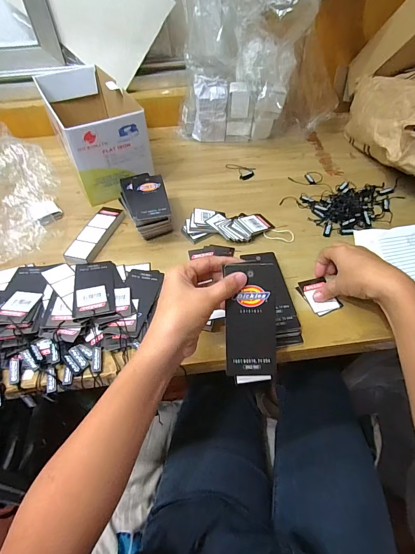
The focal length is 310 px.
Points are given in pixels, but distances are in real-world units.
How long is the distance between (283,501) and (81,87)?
827mm

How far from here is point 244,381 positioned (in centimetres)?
31.2

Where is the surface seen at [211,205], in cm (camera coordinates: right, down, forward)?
(0.7, -12.2, 53.2)

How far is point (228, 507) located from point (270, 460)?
145 mm

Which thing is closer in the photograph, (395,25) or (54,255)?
(54,255)

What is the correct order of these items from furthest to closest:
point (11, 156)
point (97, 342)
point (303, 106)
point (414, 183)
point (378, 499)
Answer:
point (303, 106) > point (414, 183) > point (11, 156) > point (378, 499) > point (97, 342)

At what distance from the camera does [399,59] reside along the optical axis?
572 mm

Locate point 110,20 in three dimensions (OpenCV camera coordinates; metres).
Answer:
(-0.196, -0.520, 0.633)

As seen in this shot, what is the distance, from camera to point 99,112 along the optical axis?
0.697 metres

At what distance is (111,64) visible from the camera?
27.07 inches

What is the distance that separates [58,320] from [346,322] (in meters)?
0.341

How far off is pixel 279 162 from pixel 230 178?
0.114 m

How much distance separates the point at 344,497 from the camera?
0.411 m

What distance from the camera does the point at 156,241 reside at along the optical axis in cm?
48.6

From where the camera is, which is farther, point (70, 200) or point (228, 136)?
point (228, 136)

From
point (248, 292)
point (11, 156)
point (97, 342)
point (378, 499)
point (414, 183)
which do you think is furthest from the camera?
point (414, 183)

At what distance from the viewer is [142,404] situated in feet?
0.851

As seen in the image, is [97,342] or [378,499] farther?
[378,499]

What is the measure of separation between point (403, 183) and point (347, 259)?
32.3 centimetres

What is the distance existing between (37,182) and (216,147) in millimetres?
368

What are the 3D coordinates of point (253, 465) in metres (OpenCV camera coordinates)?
(0.067, 0.275, 0.456)

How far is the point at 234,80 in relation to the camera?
649 millimetres

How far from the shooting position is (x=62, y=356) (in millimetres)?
344
